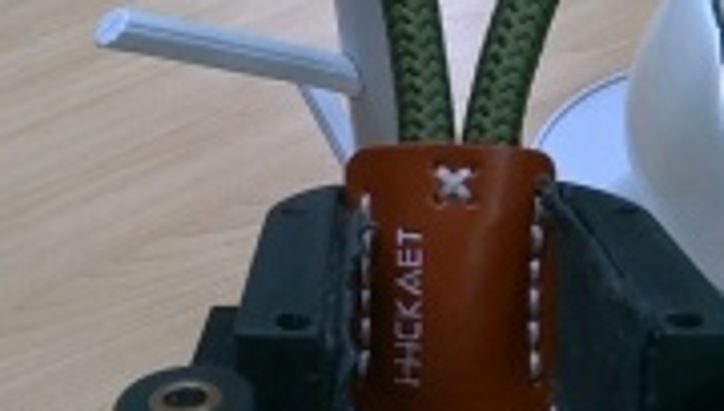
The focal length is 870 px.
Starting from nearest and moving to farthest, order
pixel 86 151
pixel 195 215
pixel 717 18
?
1. pixel 717 18
2. pixel 195 215
3. pixel 86 151

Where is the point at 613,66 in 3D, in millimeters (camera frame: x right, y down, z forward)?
(112, -62, 390)

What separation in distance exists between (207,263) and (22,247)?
7.4cm

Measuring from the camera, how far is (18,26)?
1.460ft

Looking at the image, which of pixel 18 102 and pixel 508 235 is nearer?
pixel 508 235

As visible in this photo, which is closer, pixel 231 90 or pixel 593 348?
pixel 593 348

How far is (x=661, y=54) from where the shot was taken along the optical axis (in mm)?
247

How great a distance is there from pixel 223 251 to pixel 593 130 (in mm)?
154

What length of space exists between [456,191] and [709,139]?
0.495ft

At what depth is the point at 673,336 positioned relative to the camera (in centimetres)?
7.3

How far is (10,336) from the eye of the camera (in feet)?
0.989

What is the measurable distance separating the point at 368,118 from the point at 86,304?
17.2 centimetres

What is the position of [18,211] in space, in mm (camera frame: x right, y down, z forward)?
(-137, 2, 346)

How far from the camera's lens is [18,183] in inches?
14.07

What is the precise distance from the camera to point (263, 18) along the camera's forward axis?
436mm

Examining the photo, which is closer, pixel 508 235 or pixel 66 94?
pixel 508 235

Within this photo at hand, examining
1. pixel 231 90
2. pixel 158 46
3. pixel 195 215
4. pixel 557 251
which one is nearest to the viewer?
pixel 557 251

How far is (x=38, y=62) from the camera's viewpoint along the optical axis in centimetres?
42.0

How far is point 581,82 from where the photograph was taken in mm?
383

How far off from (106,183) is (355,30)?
0.214m

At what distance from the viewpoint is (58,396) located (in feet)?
0.927

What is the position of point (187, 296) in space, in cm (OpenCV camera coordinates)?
(-6.2, 3.2, 31.0)

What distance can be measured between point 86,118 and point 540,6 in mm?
316
